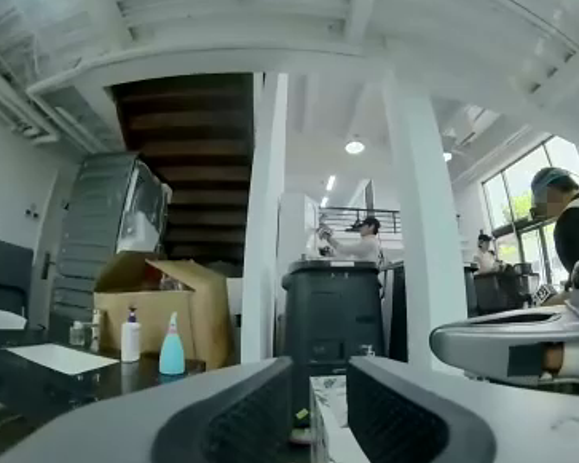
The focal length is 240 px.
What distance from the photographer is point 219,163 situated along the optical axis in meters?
2.32

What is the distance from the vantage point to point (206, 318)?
3.299 feet

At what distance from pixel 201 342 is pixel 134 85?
2.20 m

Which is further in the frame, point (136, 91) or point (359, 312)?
point (136, 91)

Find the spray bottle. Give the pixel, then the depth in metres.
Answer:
(173, 348), 0.716 metres

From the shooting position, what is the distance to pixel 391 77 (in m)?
1.37

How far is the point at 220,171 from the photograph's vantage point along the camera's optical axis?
232.1 centimetres

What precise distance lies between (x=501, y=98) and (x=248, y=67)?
80.76 inches

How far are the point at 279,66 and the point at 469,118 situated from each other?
5.83 m

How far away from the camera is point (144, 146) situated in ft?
7.07

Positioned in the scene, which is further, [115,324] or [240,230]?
[240,230]

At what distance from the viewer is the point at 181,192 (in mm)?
2492

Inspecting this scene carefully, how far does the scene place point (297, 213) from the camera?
2470 mm

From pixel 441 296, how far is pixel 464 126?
251.42 inches

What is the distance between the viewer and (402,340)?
1.33m

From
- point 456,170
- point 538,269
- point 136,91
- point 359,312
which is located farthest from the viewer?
point 456,170

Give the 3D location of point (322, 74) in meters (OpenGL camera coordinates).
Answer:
(0.217, 1.122, -1.544)

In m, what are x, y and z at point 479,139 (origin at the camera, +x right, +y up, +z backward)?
(5.233, 2.666, -5.364)
